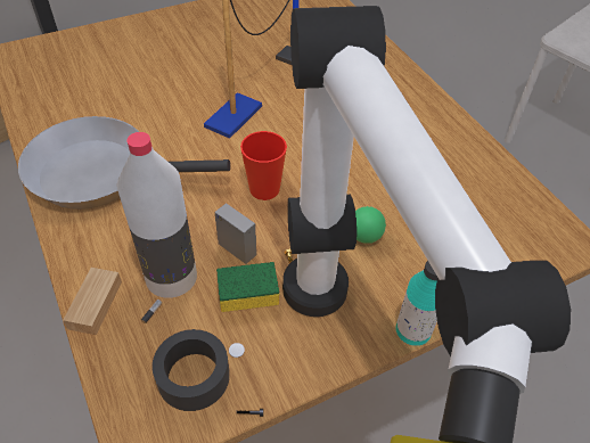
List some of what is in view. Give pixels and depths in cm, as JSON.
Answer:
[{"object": "pan", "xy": [87, 162], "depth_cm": 118.4}, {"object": "sponge", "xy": [247, 286], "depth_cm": 95.5}, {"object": "ball", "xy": [369, 224], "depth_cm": 102.2}, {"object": "cup", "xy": [267, 171], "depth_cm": 106.2}]

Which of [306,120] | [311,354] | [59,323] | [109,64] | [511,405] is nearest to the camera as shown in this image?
[511,405]

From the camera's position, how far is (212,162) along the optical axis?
3.603 ft

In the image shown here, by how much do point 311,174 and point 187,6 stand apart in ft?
3.362

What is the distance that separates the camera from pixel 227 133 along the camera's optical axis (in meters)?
1.237

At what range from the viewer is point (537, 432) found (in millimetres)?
1602

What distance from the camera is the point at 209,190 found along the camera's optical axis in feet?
3.762

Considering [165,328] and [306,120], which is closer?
[306,120]

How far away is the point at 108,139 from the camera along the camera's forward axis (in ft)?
4.018

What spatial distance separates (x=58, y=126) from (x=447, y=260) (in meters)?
0.933

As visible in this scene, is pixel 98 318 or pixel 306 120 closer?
pixel 306 120

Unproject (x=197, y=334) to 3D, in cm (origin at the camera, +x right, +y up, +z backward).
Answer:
(-14.7, -17.1, -88.6)

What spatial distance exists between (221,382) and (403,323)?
0.293 m

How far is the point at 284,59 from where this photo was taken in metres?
1.423

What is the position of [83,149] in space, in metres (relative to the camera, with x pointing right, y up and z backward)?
(-0.432, 0.146, -1.208)

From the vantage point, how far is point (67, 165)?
1176mm

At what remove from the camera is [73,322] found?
3.010 ft

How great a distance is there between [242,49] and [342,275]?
73.6 cm
